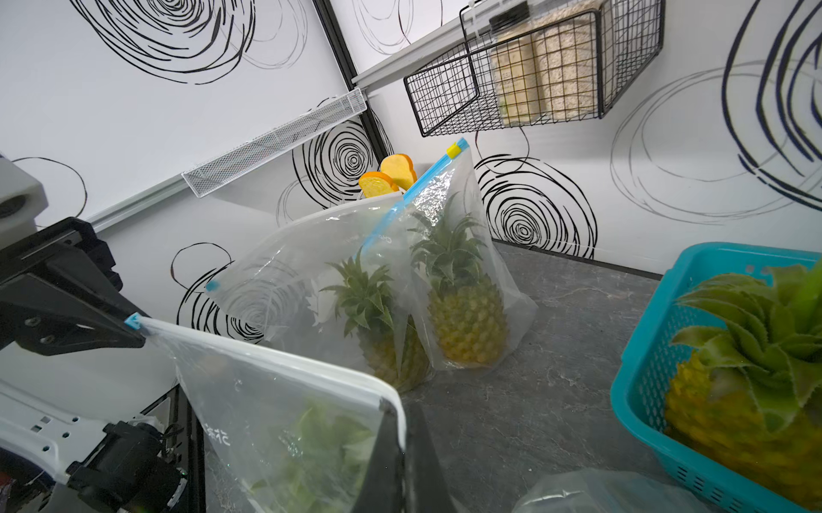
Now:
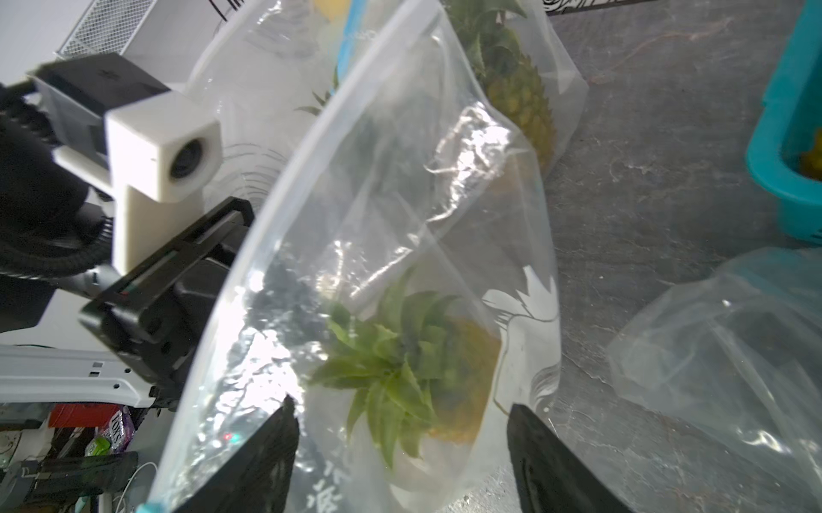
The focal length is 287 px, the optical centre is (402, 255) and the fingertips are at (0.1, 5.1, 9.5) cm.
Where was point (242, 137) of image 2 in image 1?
[287, 264]
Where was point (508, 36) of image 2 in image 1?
[472, 265]
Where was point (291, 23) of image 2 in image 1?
[344, 221]
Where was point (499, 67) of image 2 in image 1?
[466, 279]
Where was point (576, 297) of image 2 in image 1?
[507, 484]
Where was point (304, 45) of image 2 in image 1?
[348, 233]
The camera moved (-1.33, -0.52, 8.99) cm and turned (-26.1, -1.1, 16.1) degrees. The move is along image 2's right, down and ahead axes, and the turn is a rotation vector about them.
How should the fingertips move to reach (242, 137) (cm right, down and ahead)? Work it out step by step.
Same point in image 1: (287, 264)
Lens distortion: small, but non-square pixels can throw off triangulation
Depth by eye ≈ 23.9 cm
Right of the camera ≈ -13.4 cm
Down from the camera ≈ -9.1 cm
Offset = (right, down, depth) − fingertips = (-13.4, -9.1, 23.9) − (0.1, 5.1, 9.5) = (-13.5, -14.2, 14.4) cm
Between the fingers? no
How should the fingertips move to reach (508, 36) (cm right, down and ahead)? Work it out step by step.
Same point in image 1: (472, 265)
Lens distortion: small, but non-square pixels can throw off triangulation
Depth by eye ≈ 22.6 cm
Right of the camera ≈ 8.3 cm
Down from the camera ≈ -16.1 cm
Offset = (right, down, depth) − fingertips = (8.3, -16.1, 22.6) − (0.1, 5.1, 9.5) = (8.2, -21.2, 13.1) cm
Between the fingers? no
